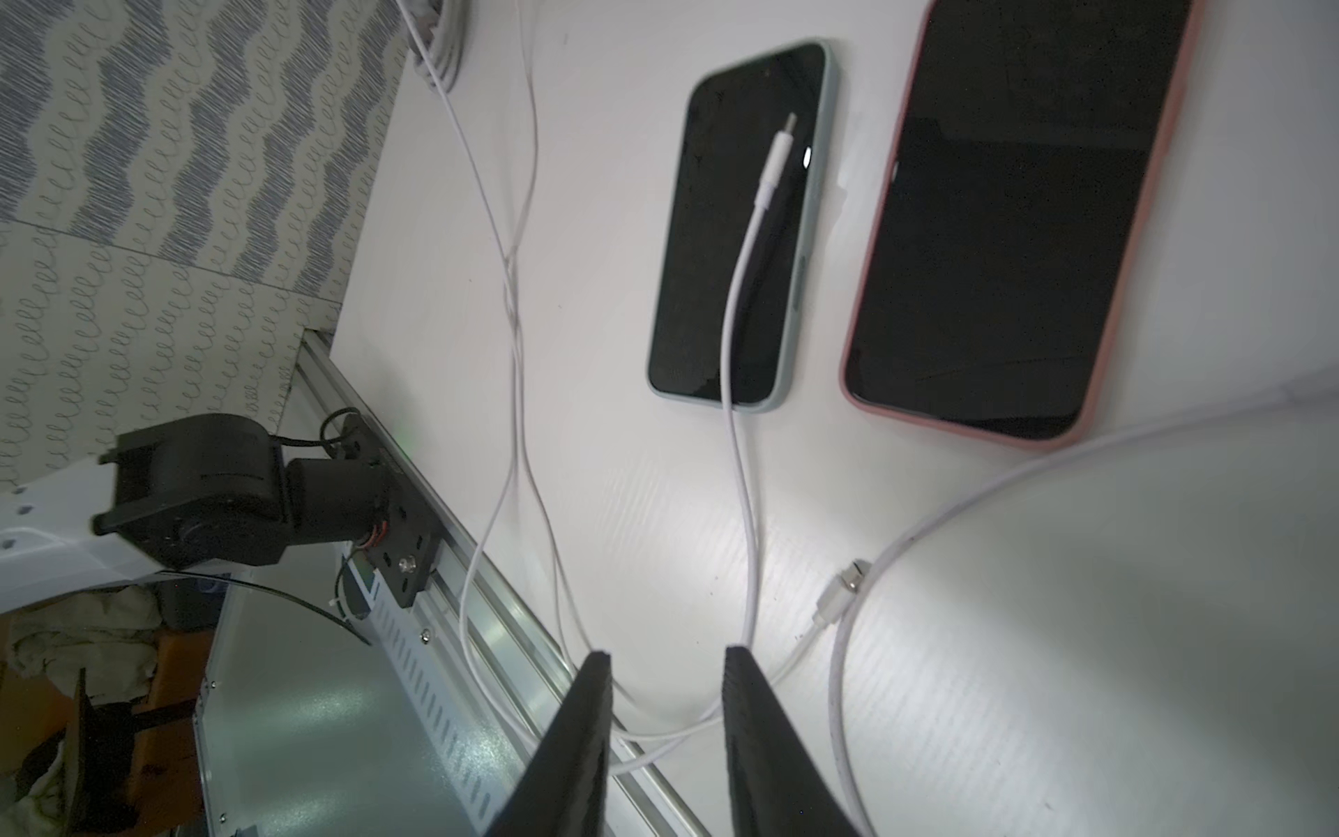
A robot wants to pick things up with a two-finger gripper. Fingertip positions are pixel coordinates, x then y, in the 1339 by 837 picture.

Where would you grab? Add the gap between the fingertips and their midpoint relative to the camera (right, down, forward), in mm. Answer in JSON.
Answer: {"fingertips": [[640, 688], [677, 781]], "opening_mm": 38, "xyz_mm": [-2, 139, 216]}

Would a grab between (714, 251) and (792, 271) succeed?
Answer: Yes

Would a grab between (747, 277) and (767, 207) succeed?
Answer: No

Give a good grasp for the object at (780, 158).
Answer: [[725, 258], [776, 269]]

